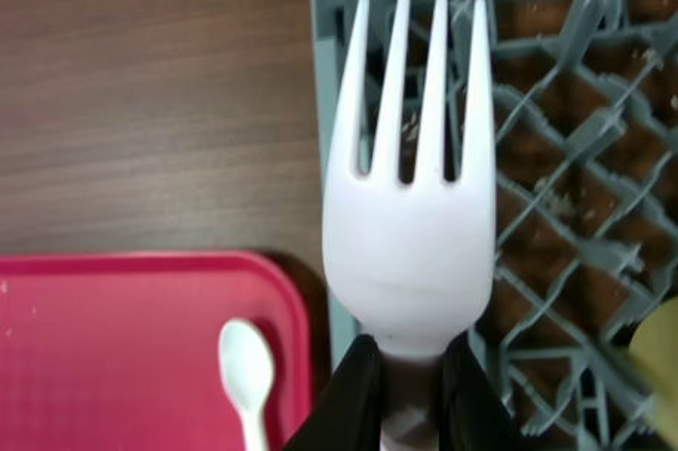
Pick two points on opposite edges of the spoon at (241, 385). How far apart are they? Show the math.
Actual size ≈ 3.0 cm
Edge pixels: (223, 387), (272, 382)
Size in the image = √((272 - 223)² + (387 - 382)²) = 49 px
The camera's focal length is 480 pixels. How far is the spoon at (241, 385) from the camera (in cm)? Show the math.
Depth = focal length · actual size / size in the image = 480 · 3.0 / 49 = 29.4 cm
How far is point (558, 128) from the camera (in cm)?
27.0
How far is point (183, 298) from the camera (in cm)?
30.0
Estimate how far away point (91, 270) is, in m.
0.311
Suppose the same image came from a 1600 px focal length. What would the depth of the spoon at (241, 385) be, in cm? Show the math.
Depth = focal length · actual size / size in the image = 1600 · 3.0 / 49 = 98.0 cm
